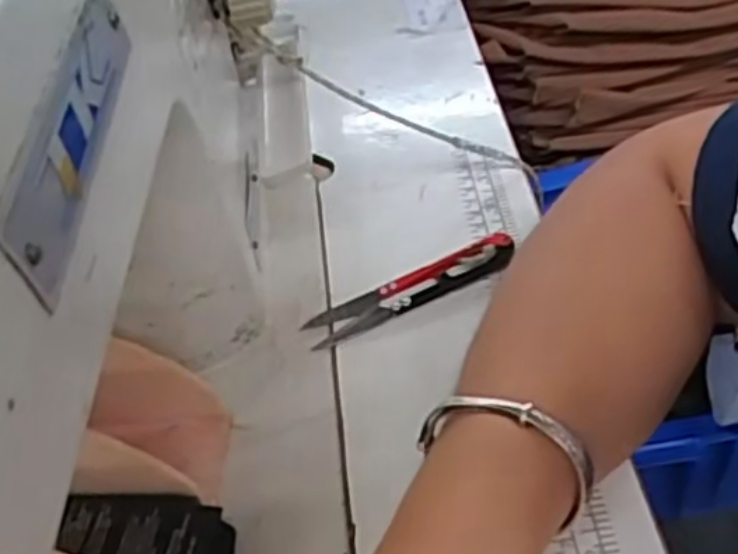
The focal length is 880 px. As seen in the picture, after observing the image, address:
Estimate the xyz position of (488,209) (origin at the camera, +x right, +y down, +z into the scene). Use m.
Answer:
(0.062, -0.035, 0.456)

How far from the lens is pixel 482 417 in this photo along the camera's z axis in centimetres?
28.7

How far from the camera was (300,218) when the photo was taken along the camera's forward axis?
1.530 feet

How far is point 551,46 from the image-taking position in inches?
24.34

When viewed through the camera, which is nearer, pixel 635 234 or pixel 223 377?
pixel 635 234

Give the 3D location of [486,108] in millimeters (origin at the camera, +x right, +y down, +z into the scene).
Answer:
(71, -101, 530)

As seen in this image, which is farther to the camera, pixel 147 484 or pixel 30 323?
pixel 147 484

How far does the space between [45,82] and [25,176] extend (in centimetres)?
3.0

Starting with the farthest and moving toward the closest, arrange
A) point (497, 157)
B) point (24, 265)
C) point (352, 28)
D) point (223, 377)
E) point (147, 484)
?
point (352, 28), point (497, 157), point (223, 377), point (147, 484), point (24, 265)

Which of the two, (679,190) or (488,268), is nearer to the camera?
(679,190)

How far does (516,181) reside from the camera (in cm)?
47.5

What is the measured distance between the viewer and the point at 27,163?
18.4 cm

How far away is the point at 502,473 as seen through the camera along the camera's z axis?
270 millimetres

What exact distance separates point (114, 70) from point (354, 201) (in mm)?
246

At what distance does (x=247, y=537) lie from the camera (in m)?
0.336

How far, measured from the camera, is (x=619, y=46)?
0.614 meters

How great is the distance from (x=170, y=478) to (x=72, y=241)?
15.8cm

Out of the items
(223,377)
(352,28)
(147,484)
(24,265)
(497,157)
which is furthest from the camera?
(352,28)

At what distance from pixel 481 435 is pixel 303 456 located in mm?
103

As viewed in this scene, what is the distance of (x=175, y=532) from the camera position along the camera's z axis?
31.3 centimetres

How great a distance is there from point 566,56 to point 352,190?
0.230 meters

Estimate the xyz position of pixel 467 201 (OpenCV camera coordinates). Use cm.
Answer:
(5.2, -3.9, 46.3)

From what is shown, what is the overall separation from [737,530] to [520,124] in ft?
2.234
